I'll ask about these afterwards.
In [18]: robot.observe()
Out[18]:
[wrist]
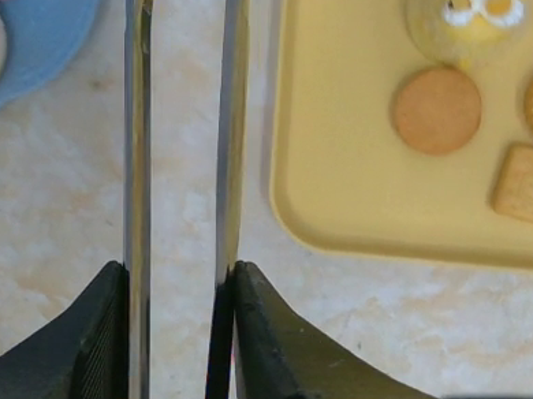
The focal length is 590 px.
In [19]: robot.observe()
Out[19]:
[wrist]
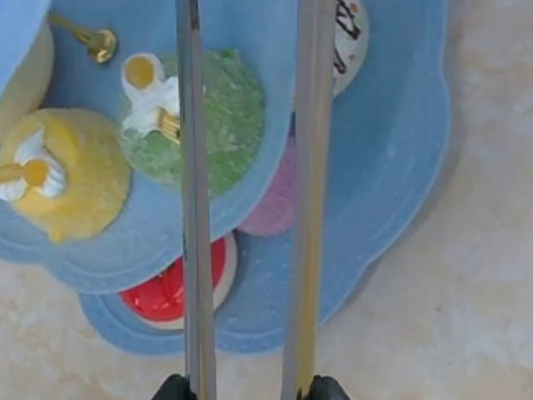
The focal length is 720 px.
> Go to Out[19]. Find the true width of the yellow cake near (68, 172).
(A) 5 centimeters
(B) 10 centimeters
(A) 5 centimeters
